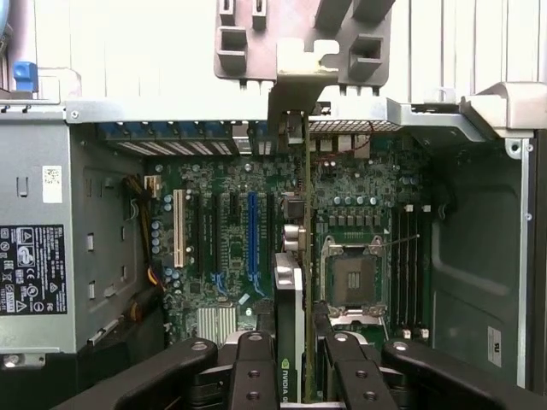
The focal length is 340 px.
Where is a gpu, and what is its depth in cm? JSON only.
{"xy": [291, 298], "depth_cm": 13.1}
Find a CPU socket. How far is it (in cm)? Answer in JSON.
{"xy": [350, 281], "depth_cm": 38.3}
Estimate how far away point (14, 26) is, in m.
0.386
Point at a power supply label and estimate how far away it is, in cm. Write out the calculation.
Position in the image: (32, 269)
Edges: (33, 225), (33, 314)
Apparent size = 314 - 225 = 89 px
True size ≈ 6.3 cm
Distance = focal length * true size / apparent size = 340 * 6.3 / 89 = 24.1 cm
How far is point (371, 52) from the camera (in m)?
0.376
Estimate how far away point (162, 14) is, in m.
0.391
